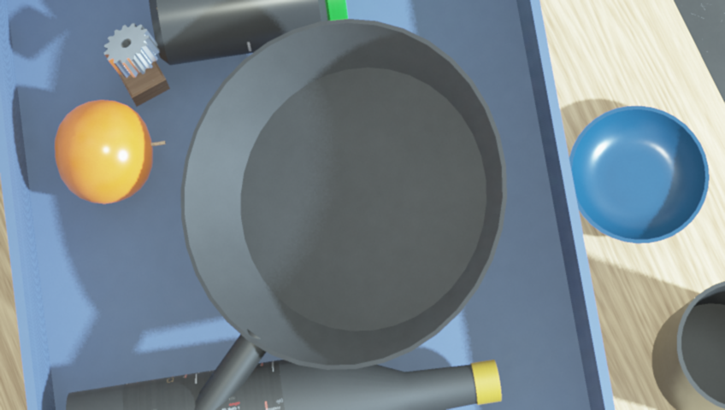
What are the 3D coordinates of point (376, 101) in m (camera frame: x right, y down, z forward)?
(0.010, -0.073, 1.188)

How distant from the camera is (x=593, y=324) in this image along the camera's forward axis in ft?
3.852

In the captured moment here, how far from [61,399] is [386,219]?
279 mm

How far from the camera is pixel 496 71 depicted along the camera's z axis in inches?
50.59

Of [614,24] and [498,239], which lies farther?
[614,24]

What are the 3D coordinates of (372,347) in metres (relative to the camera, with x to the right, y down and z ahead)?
(0.007, 0.097, 1.147)

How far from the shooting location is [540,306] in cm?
124.9

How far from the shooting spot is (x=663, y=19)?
4.250ft

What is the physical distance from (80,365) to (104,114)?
187mm

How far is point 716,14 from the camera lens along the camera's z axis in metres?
1.998

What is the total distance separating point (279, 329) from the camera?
117.6 cm

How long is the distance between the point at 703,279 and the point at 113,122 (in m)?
0.449

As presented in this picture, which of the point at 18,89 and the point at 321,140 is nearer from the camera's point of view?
the point at 321,140

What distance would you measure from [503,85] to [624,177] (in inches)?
4.50

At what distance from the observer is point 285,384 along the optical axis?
3.828 feet

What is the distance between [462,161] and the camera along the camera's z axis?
116.0 centimetres
